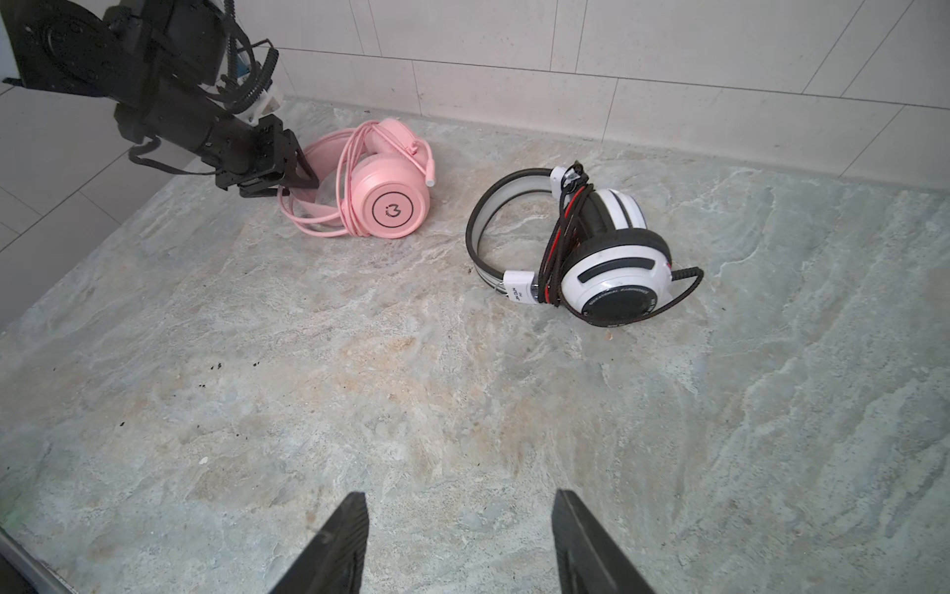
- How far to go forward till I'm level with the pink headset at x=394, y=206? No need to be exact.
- 15 inches.
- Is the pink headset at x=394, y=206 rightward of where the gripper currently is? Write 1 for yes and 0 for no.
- 0
